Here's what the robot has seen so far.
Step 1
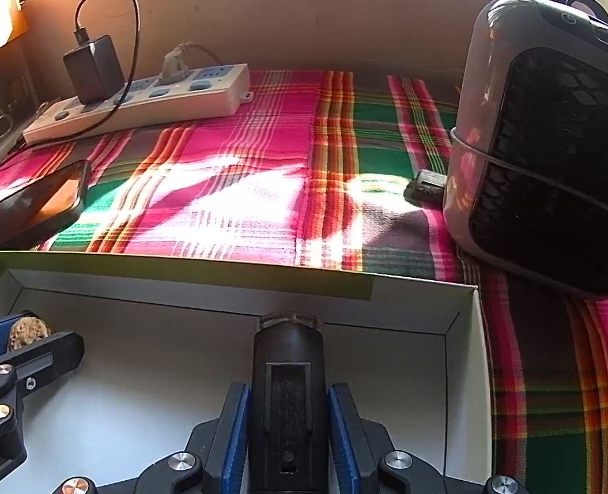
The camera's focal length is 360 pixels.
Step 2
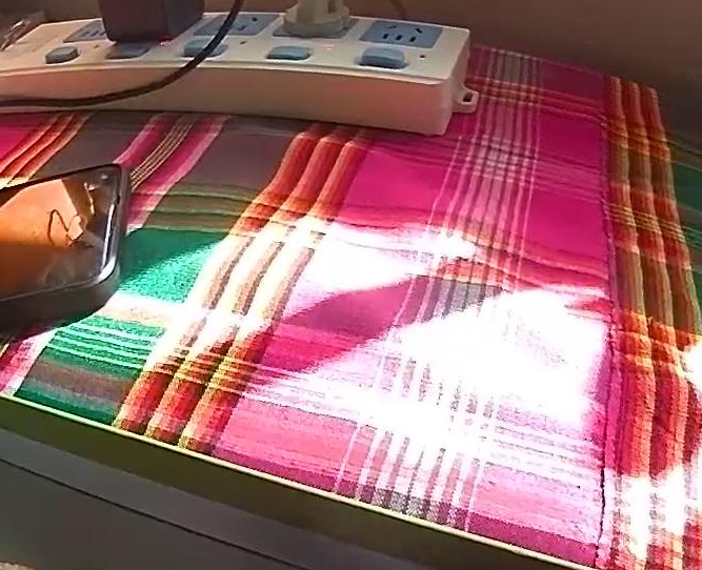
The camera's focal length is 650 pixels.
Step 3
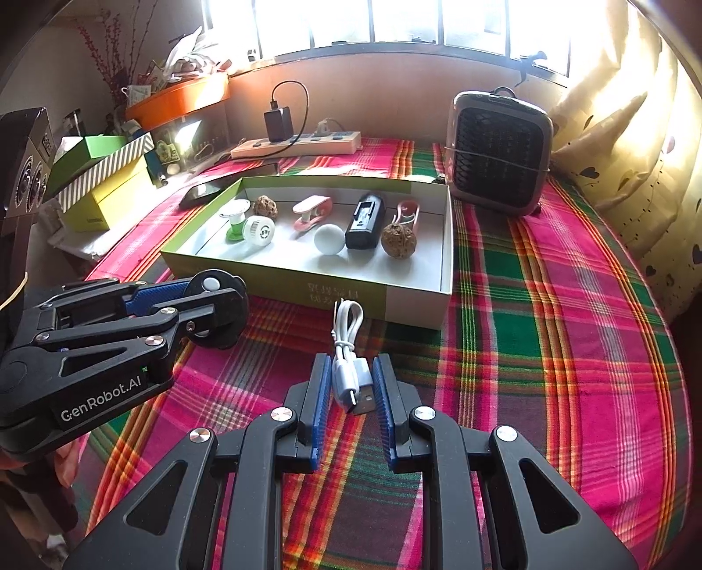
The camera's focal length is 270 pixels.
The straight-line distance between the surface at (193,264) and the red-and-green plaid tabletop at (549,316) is 28.6 cm.
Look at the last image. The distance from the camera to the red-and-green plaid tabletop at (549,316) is 16.7 cm.
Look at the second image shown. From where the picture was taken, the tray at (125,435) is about 11.4 cm away.
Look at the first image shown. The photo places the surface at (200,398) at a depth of 12.4 cm.
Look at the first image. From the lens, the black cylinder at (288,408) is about 10.1 cm away.
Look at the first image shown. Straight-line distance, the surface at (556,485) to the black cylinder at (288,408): 11.9 cm.
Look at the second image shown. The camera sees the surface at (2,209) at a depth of 22.1 cm.
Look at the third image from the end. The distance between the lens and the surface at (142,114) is 28.3 cm.
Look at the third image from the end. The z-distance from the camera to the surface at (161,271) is 13.4 cm.
